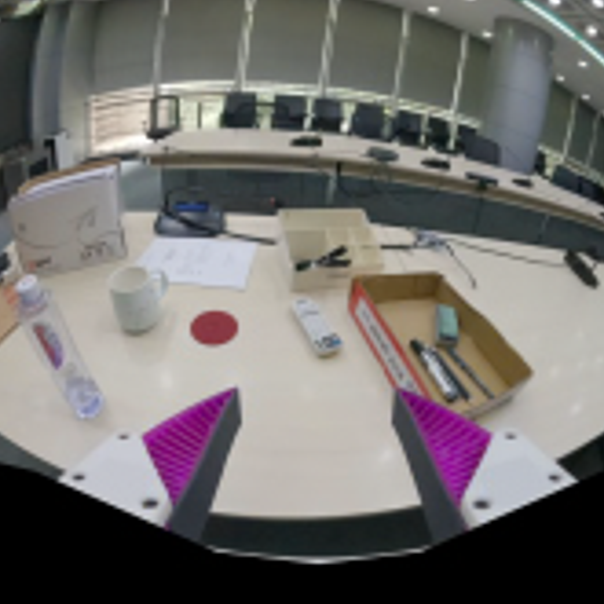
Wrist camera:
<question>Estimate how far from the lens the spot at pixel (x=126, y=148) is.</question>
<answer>~4.10 metres</answer>
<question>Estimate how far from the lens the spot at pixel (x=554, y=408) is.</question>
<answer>~0.45 metres</answer>
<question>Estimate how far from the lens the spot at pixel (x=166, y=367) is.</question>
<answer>~0.49 metres</answer>
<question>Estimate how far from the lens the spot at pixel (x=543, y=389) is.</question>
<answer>~0.49 metres</answer>
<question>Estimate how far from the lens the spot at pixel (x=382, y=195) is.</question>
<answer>~2.44 metres</answer>
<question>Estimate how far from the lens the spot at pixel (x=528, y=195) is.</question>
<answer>~1.87 metres</answer>
